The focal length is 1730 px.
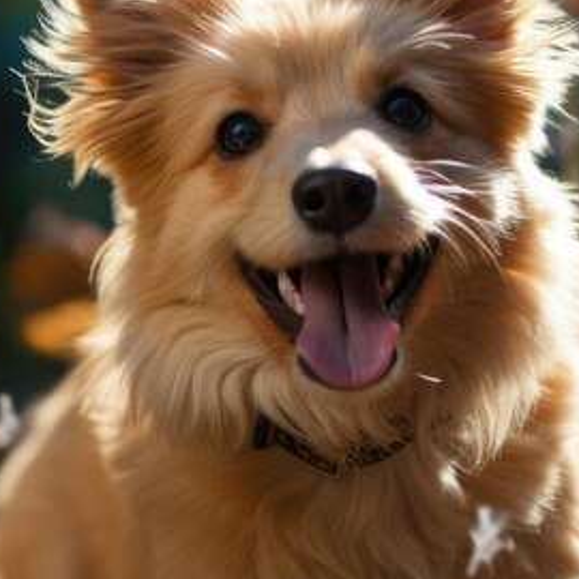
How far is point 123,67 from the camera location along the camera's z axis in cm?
383

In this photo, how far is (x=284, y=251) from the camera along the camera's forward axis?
10.5 feet

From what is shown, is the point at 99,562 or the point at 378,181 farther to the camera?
the point at 99,562

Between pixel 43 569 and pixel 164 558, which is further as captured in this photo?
pixel 43 569

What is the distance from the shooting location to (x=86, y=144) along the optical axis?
384 centimetres

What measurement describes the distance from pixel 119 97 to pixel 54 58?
6.8 inches

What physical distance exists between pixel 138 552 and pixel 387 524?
65cm

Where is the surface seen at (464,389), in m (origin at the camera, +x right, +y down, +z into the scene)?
(0.34, 0.20, 3.41)

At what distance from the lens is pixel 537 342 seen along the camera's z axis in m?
3.47

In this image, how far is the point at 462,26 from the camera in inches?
147

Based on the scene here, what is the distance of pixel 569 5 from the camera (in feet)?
13.2

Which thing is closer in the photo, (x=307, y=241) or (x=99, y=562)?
(x=307, y=241)

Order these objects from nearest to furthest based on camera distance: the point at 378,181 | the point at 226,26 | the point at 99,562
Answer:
the point at 378,181, the point at 226,26, the point at 99,562

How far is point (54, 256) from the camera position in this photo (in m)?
8.04

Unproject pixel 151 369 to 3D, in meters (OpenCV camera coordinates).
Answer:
(-0.28, 0.17, 3.55)

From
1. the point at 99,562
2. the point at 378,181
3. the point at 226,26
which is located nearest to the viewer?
the point at 378,181

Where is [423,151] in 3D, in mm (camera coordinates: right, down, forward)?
(267, -275, 3492)

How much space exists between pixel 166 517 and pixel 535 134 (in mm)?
1130

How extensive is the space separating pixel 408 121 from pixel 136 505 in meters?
0.96

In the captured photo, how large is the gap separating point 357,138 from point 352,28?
37cm

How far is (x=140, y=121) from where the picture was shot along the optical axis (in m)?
3.78

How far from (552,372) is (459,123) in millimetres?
546

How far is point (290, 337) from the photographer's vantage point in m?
3.37
